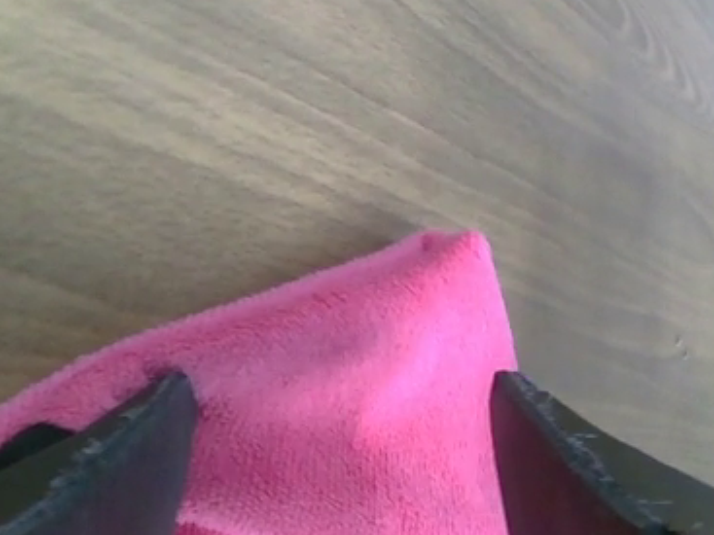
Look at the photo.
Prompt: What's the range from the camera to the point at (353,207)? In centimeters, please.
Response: Its depth is about 19.9 cm.

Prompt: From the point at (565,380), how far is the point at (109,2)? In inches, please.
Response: Approximately 7.7 in.

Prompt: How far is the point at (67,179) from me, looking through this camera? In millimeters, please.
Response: Looks like 144 mm.

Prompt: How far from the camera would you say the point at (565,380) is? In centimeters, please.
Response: Approximately 27.1 cm.

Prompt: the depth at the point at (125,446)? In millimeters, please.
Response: I'd estimate 106 mm.

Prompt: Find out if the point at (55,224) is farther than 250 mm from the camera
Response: Nope.

